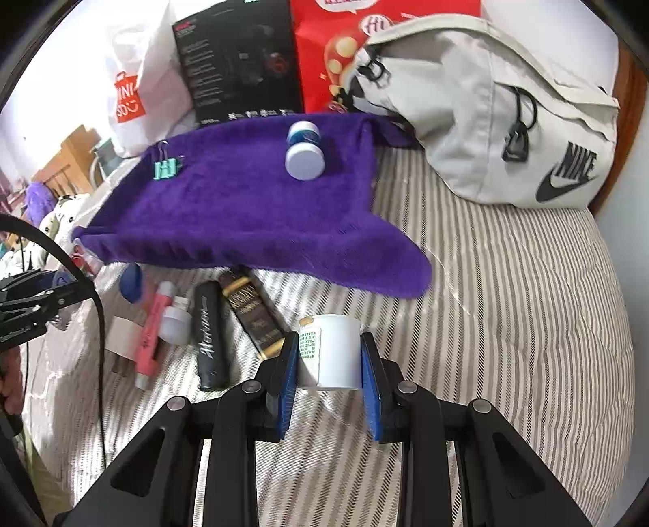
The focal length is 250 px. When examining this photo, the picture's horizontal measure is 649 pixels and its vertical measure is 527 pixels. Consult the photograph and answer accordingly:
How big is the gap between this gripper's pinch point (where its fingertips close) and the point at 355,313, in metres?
0.036

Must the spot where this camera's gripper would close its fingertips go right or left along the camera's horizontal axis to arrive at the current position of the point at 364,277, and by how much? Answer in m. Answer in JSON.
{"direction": "right", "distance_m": 0.021}

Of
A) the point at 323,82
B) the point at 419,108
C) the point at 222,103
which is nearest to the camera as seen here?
the point at 419,108

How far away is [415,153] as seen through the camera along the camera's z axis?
263 mm

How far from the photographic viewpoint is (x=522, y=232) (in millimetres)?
191

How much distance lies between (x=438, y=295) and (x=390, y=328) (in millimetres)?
44

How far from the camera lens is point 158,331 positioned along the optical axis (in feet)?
0.489

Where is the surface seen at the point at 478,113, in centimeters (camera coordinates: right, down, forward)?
(11.7, -12.9, 14.0)

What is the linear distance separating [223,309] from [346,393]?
0.335ft

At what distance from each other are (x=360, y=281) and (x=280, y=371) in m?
0.092

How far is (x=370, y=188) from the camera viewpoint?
0.178 metres

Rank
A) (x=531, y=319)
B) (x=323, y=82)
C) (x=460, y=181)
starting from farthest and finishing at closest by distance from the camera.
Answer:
(x=323, y=82) > (x=460, y=181) > (x=531, y=319)

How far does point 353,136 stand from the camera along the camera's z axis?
0.251 meters

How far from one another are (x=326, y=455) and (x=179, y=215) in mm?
253

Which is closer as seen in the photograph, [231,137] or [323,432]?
[323,432]

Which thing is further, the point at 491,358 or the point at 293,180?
the point at 293,180

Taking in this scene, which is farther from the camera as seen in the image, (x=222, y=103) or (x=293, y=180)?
(x=222, y=103)

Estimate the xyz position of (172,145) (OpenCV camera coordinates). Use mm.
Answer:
(-242, -200, 288)

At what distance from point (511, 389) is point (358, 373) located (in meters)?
0.117

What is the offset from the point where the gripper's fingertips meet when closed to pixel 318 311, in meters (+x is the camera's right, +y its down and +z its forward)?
(-0.009, -0.014, 0.032)

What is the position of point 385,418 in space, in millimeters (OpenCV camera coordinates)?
(17, 42, 65)

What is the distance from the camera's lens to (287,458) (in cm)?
11.2

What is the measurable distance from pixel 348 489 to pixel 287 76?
0.441 metres

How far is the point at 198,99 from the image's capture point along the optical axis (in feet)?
1.019

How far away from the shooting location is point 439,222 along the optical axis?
20.0 centimetres

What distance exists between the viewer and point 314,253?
0.150 m

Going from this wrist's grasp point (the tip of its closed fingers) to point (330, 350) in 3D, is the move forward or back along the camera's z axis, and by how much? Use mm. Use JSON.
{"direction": "back", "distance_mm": 34}
